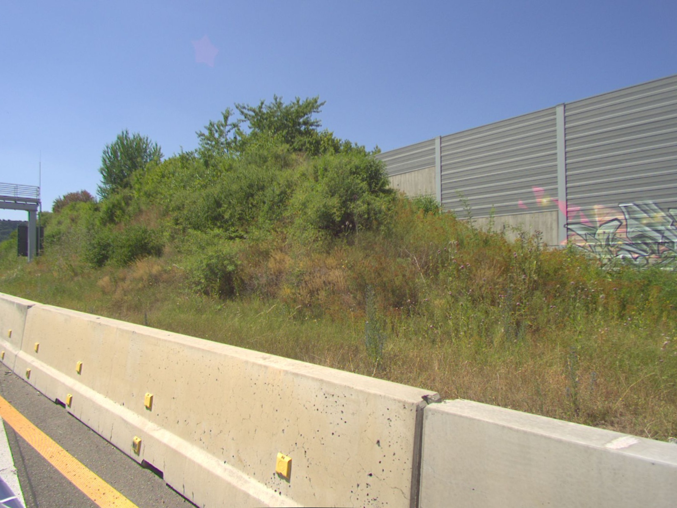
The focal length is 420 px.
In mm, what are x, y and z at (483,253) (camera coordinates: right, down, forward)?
(2916, -5, 8790)

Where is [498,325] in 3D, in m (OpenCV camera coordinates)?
(2.63, 1.15, 7.21)

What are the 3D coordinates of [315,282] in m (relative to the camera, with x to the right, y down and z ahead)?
(-0.52, 0.62, 9.45)

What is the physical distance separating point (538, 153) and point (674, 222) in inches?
148

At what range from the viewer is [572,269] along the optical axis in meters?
8.85

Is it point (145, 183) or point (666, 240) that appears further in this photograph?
point (145, 183)

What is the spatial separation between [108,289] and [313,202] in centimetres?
810

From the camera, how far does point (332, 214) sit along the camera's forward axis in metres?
11.1

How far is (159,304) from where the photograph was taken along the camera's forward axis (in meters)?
11.9

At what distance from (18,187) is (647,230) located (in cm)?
3914

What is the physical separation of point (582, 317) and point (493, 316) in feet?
4.30

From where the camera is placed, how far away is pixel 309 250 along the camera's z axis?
35.7 feet

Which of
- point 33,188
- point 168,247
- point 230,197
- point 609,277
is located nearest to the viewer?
point 609,277

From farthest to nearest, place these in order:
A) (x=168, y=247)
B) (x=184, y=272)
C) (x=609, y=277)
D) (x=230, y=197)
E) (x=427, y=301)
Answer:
(x=168, y=247) > (x=230, y=197) > (x=184, y=272) > (x=609, y=277) > (x=427, y=301)

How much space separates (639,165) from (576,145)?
1601 millimetres

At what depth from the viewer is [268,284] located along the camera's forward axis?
10.2 m

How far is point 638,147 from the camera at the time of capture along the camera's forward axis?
11.3 m

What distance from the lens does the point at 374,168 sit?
13011 millimetres

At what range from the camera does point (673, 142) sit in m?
10.9

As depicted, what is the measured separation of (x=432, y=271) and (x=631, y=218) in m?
6.04

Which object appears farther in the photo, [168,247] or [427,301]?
[168,247]

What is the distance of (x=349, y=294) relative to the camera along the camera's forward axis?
9.14 meters

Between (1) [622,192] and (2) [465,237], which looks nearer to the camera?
(2) [465,237]
